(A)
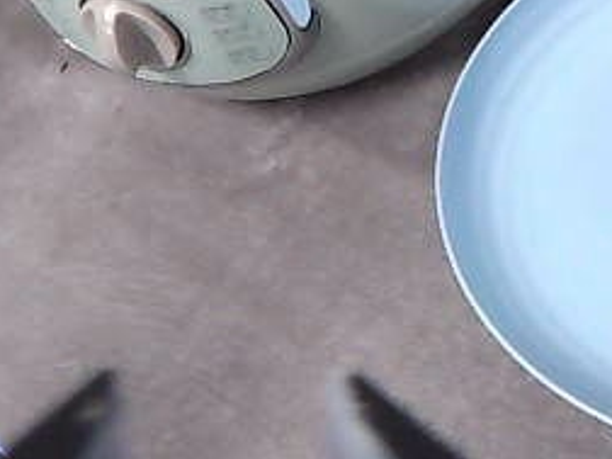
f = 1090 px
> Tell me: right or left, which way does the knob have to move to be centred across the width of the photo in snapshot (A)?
right
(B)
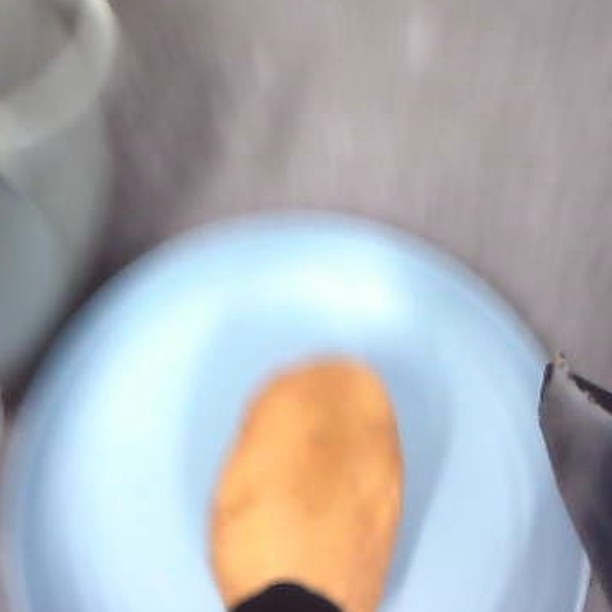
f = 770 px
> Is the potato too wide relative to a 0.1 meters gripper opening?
no
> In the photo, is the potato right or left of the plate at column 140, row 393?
right
